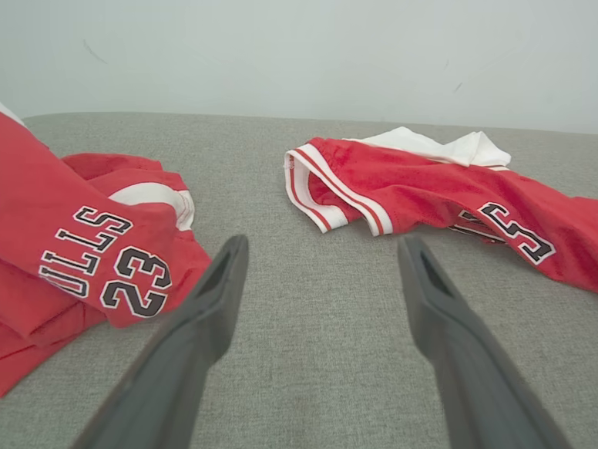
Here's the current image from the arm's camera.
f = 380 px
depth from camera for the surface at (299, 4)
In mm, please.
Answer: 510 millimetres
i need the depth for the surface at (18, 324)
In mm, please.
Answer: 185 millimetres
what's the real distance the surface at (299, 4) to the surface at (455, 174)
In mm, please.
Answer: 375 millimetres
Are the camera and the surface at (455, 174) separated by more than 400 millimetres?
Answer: No
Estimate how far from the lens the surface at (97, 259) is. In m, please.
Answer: 0.192 metres
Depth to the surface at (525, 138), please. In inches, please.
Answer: 17.6 inches
